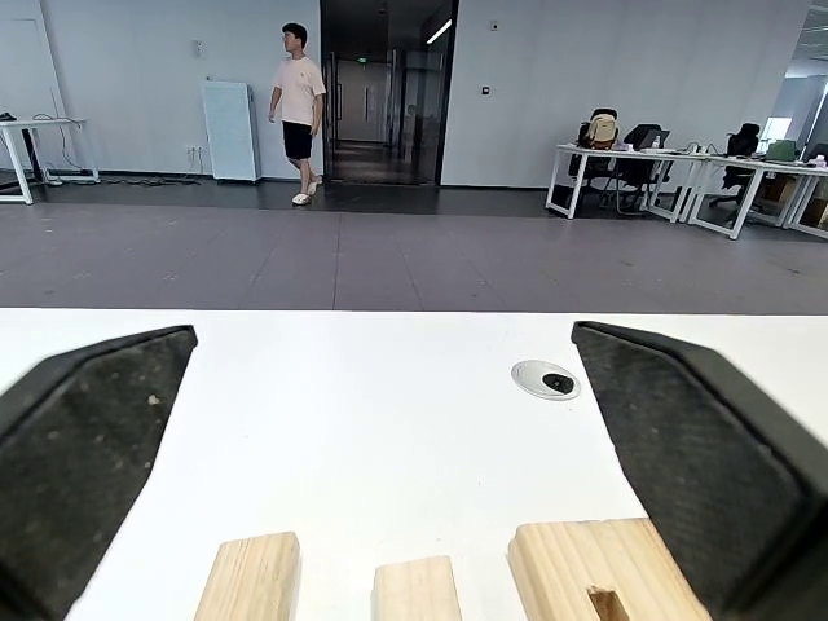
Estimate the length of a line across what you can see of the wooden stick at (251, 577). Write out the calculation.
True span ≈ 3.9 cm
Edge pixels: (208, 577), (296, 577)
Apparent span = 296 − 208 = 88 px
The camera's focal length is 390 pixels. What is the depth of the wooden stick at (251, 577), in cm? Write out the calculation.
Distance from the camera = focal length × true span ÷ apparent span = 390 × 3.9 ÷ 88 = 17.3 cm
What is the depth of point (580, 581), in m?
0.185
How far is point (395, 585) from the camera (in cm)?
18.5
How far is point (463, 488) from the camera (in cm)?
26.0
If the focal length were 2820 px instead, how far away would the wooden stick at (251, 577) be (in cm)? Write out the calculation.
Distance from the camera = focal length × true span ÷ apparent span = 2820 × 3.9 ÷ 88 = 125.0 cm
